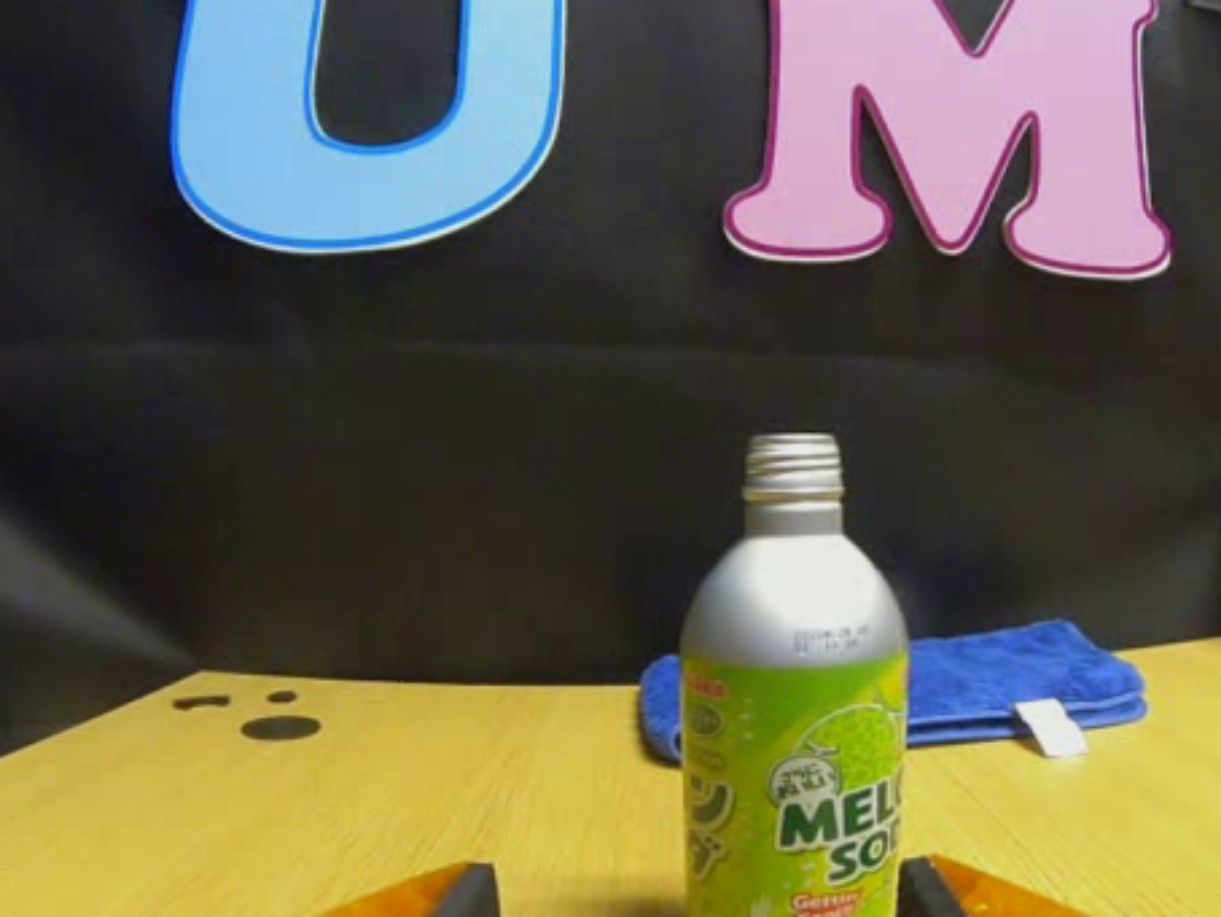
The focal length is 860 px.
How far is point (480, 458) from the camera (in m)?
0.566
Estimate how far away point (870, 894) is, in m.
0.206
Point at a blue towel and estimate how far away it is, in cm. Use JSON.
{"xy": [1031, 660], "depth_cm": 57.3}
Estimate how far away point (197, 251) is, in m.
0.499
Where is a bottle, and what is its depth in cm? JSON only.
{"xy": [792, 641], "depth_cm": 20.2}
